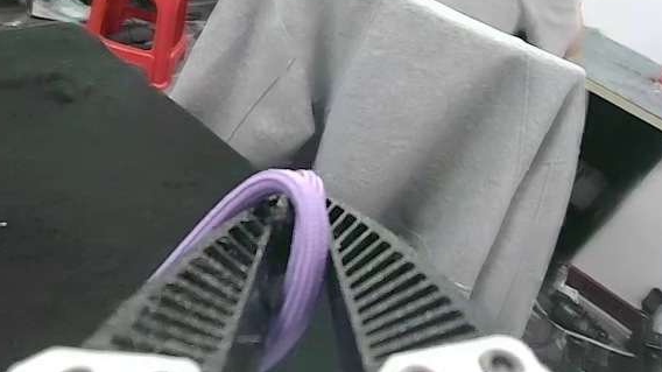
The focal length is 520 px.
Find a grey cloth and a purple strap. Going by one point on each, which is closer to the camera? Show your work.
Grey cloth: pixel (444, 123), depth ≈ 69.6 cm
Purple strap: pixel (302, 187), depth ≈ 12.3 cm
Comparison: 12.3 < 69.6
Closer to the camera: purple strap
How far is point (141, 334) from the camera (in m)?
0.09
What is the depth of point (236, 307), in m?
0.10
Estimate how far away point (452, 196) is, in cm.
72.3
